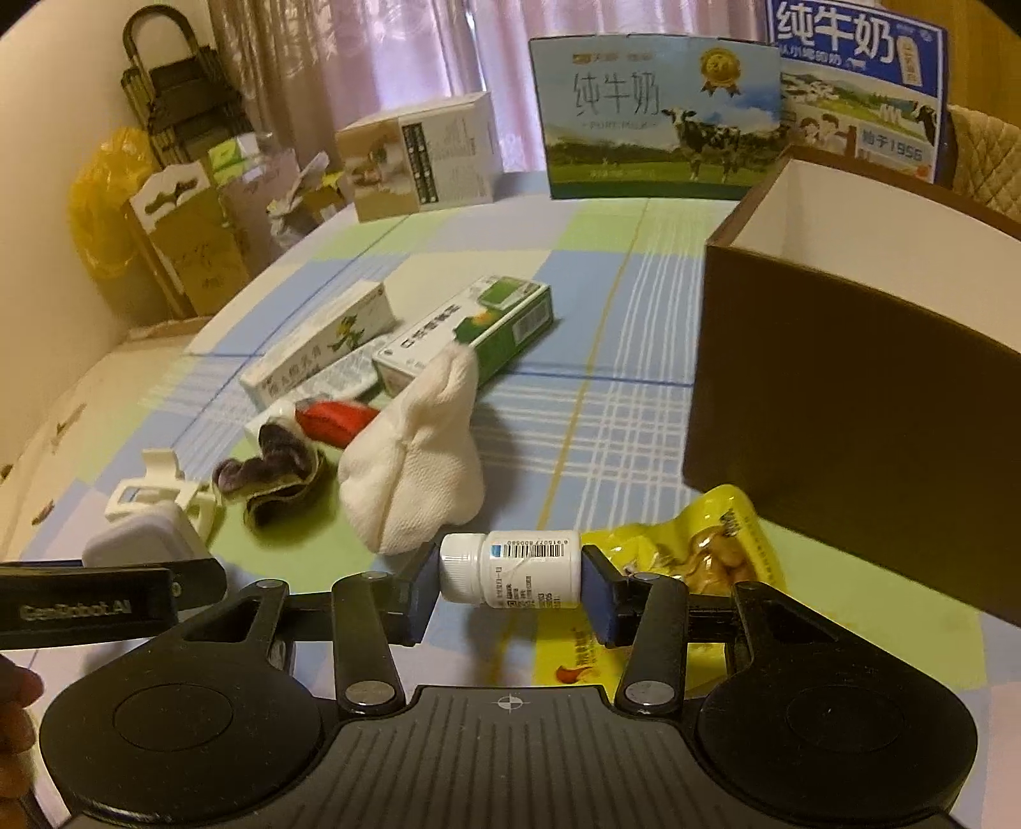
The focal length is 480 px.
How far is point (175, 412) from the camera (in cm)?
33.6
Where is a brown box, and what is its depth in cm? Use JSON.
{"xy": [859, 372], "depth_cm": 12.3}
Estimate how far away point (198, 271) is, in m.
1.031
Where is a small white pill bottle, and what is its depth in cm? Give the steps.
Pixel: (519, 568)
Edge pixels: (510, 531), (510, 608)
Span in pixels = 608 - 531 = 77 px
Physical span: about 2.3 cm
Distance = focal length * physical span / span in pixels = 480 * 2.3 / 77 = 14.3 cm
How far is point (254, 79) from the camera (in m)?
1.265
